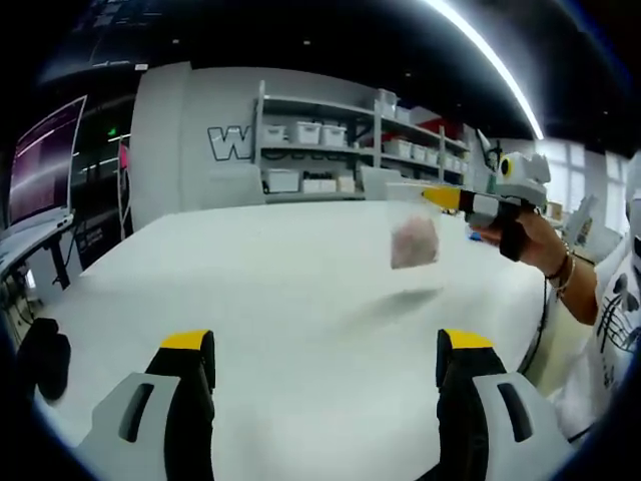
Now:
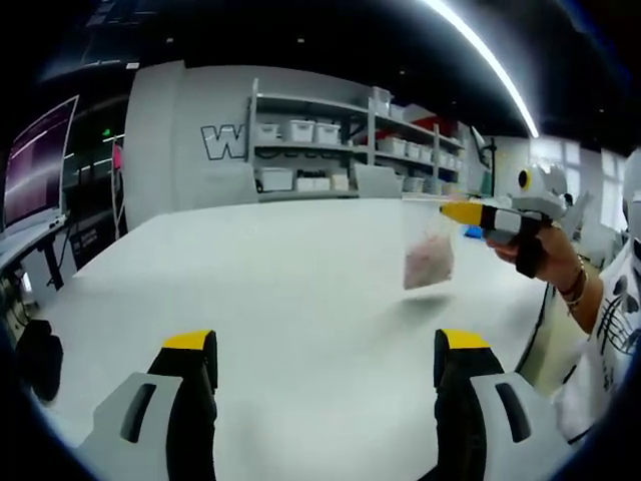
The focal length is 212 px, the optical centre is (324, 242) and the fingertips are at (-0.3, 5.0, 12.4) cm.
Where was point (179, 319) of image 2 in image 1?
[183, 318]
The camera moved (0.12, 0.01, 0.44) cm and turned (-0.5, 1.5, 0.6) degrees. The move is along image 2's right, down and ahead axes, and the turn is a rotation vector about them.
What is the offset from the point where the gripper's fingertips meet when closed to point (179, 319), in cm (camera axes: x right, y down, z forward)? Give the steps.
Match in image 1: (183, 318)
Lens distortion: too large to triangulate
Depth ≈ 20.3 cm
Right of the camera ≈ -17.8 cm
Down from the camera ≈ 9.4 cm
Offset = (right, down, depth) - fingertips = (-17.8, 9.4, 20.3) - (-0.3, 5.0, 12.4) = (-17.5, 4.4, 7.9) cm
Would the fingertips close on that exact spot? no
